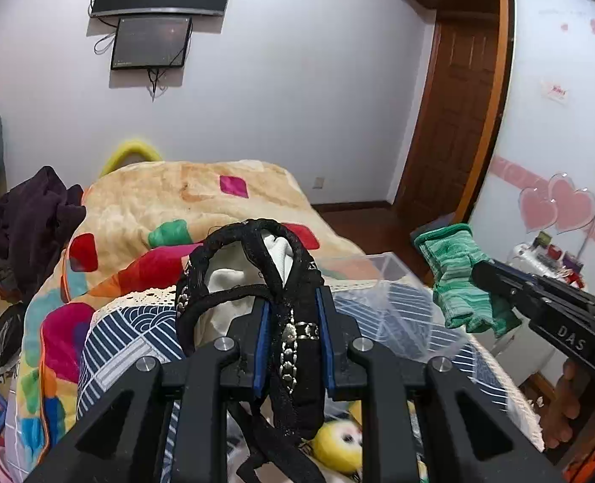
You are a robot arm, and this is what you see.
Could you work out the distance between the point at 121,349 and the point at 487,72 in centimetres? about 233.1 centimetres
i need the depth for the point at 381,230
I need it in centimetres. about 203.5 centimetres
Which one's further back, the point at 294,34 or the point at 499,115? the point at 294,34
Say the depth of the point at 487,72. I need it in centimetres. about 122.9 centimetres
